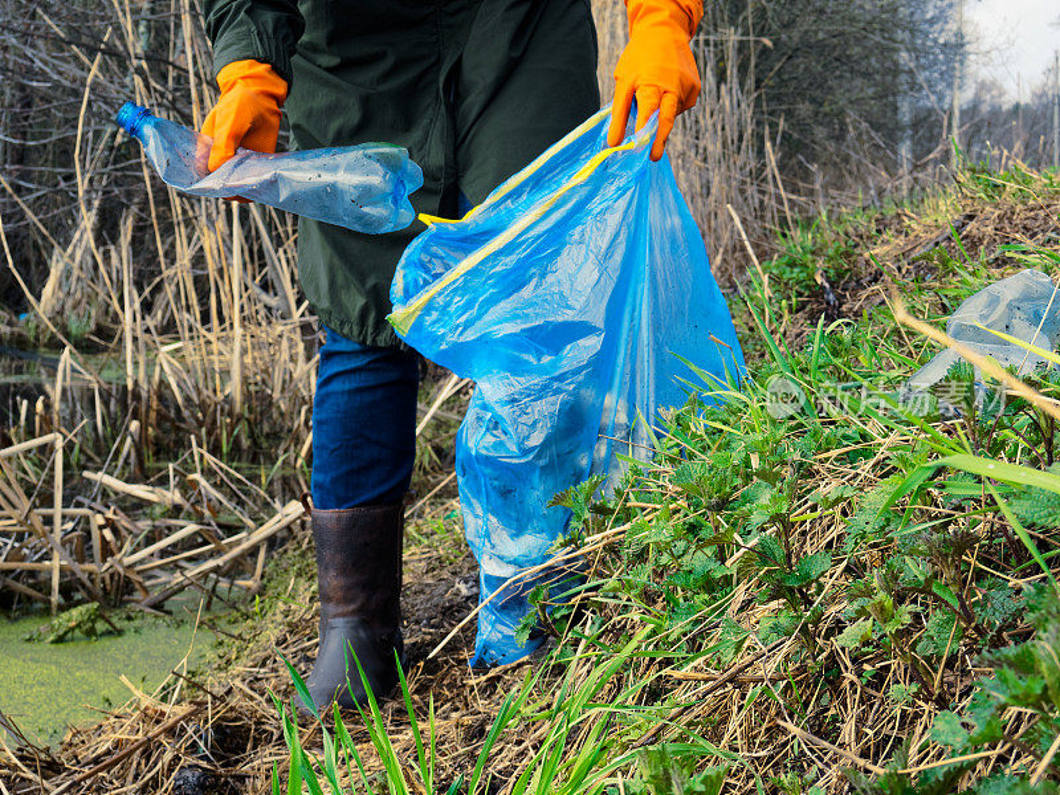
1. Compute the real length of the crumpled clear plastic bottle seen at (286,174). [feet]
1.1 ft.
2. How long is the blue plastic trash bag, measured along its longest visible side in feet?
2.1 ft.
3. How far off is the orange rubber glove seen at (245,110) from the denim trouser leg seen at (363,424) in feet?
1.3 ft.
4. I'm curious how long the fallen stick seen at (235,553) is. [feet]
1.0 ft.
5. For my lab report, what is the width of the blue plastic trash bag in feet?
1.3 ft.
